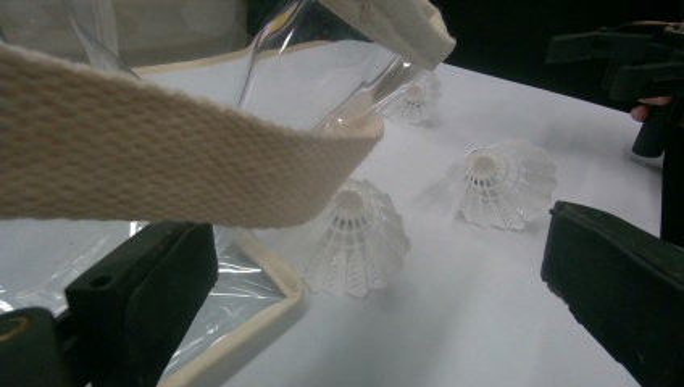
**Is the distance from the camera to point <237, 189> greater than the distance to point <220, 358>?
[A] Yes
[B] No**
B

**Depth to point <565, 192>, please.
[A] 16 cm
[B] 29 cm**
B

**Compute the depth of point <633, 287> in camera coordinates.
[A] 12 cm
[B] 7 cm**
B

**How far is point <260, 224> from where the picture was taken?
[A] 12 cm
[B] 19 cm
[C] 7 cm**
C

**Could you estimate how far point <620, 253> is from the camera?
[A] 7 cm
[B] 49 cm
[C] 13 cm
[D] 25 cm**
A

**Could you work out the distance between point <162, 247> and point <565, 192>?
[A] 267 cm
[B] 64 cm
[C] 131 cm
[D] 31 cm**
D

**How much is the distance from point <633, 287> to point <237, 189>?
[A] 8 cm
[B] 13 cm**
A

